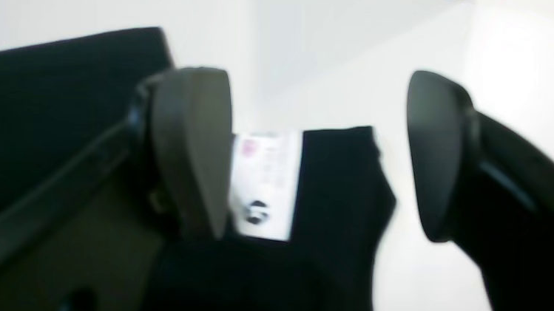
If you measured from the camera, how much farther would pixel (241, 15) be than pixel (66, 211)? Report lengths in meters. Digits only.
0.163

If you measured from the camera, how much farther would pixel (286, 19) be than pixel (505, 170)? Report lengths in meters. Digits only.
0.165

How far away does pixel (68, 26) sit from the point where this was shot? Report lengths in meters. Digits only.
0.215

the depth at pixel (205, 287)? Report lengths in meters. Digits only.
0.190

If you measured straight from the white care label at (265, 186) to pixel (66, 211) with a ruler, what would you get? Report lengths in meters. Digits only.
0.140

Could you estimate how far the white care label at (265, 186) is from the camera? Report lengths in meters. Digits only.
0.206

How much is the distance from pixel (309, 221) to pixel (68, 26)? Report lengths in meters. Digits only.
0.158

